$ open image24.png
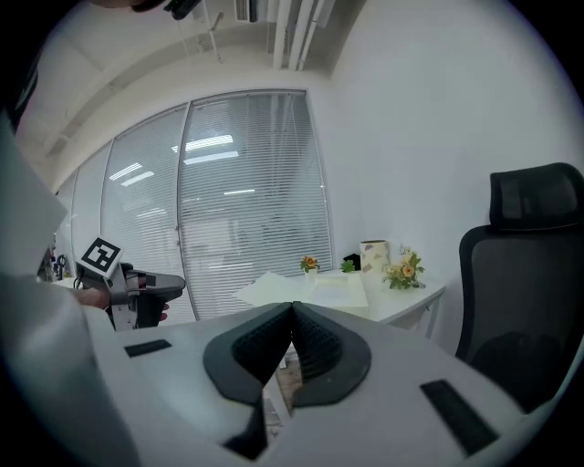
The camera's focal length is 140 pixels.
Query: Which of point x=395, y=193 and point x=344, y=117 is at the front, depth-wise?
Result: Point x=395, y=193.
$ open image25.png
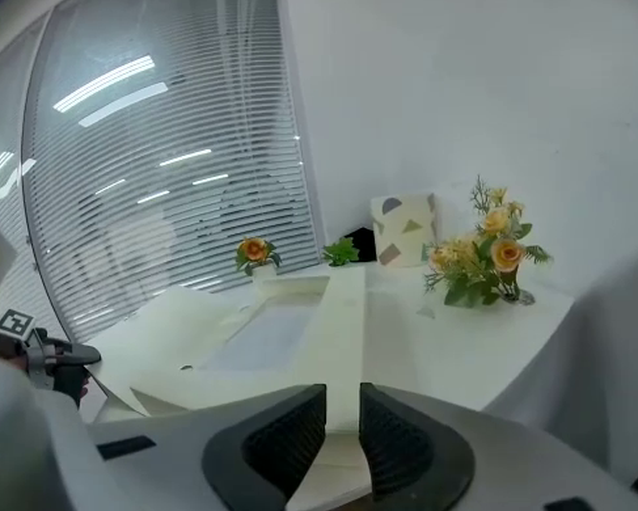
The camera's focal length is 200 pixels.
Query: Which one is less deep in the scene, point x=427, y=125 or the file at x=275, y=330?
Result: The file at x=275, y=330.
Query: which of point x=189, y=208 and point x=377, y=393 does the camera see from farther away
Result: Point x=189, y=208.
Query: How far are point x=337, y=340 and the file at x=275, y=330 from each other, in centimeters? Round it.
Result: 18 centimeters.
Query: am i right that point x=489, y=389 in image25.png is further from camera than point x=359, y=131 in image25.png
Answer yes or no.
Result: No.
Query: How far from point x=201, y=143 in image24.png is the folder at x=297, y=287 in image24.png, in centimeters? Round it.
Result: 122 centimeters.
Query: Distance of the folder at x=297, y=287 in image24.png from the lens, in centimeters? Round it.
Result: 67 centimeters.
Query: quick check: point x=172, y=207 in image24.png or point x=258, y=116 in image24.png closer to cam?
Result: Point x=172, y=207 in image24.png.
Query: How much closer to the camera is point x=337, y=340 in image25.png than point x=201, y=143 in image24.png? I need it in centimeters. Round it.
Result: 69 centimeters.
